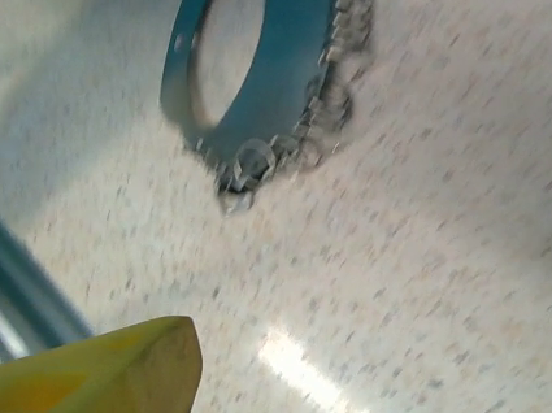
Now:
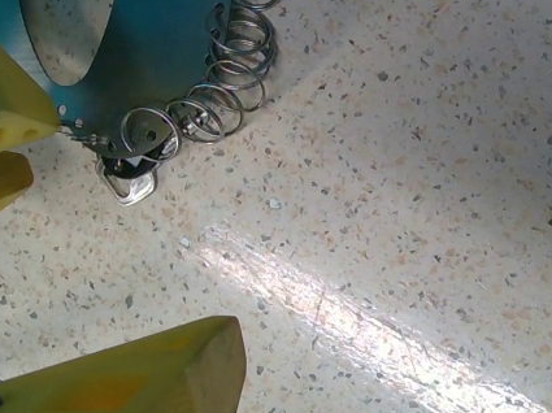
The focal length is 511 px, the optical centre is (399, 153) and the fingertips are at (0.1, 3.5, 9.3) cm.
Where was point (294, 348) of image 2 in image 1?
[331, 342]
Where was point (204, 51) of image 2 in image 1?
[302, 107]
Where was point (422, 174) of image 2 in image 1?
[447, 207]
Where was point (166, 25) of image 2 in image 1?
[279, 88]
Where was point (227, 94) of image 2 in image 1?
[313, 138]
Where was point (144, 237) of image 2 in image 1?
[236, 243]
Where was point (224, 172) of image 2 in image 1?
[302, 197]
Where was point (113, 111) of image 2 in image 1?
[233, 146]
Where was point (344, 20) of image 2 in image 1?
[403, 91]
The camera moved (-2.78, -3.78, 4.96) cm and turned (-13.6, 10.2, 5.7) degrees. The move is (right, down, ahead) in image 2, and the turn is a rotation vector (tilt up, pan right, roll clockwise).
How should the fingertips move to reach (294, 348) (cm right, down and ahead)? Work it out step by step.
In image 1: (331, 342)
Lens distortion: small
Corrected for the turn = (331, 342) rotated by (13.6, -10.2, -5.7) degrees = (255, 227)
Shift in y = 227 - 348 = -121 px
Pixels from centre = 227 - 153 = 74 px
Depth = (focal length * move down - pixels from centre * move ahead) / shift = (511 * (-3.78) - 74 * 4.96) / (-121) = (-1931.58 - 367.04) / (-121) = -2298.62 / (-121) = 19.0 cm
Right of the camera = (x - centre x) * depth / focal length = (294 - 399) * 19.0 / 511 = -3.9 cm
Down from the camera = (y - centre y) * depth / focal length = (348 - 153) * 19.0 / 511 = 7.3 cm
Offset = (right, down, depth) - fingertips = (-3.9, 7.3, 19.0) - (0.1, 3.5, 9.3) = (-4.0, 3.8, 9.7) cm
Would closing now pinch that exact spot? no
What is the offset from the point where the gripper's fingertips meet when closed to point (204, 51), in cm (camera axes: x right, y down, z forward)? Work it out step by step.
In image 1: (302, 107)
Lens distortion: small
Corrected for the turn = (302, 107) rotated by (13.6, -10.2, -5.7) degrees = (184, -11)
Shift in y = -11 - 51 = -62 px
Pixels from centre = -11 - 153 = -164 px
Depth = (focal length * move down - pixels from centre * move ahead) / shift = (511 * (-3.78) - (-164) * 4.96) / (-62) = (-1931.58 - (-813.44)) / (-62) = -1118.14 / (-62) = 18.0 cm
Right of the camera = (x - centre x) * depth / focal length = (204 - 399) * 18.0 / 511 = -6.9 cm
Down from the camera = (y - centre y) * depth / focal length = (51 - 153) * 18.0 / 511 = -3.6 cm
Offset = (right, down, depth) - fingertips = (-6.9, -3.6, 18.0) - (0.1, 3.5, 9.3) = (-7.0, -7.1, 8.7) cm
Would closing now pinch that exact spot? no
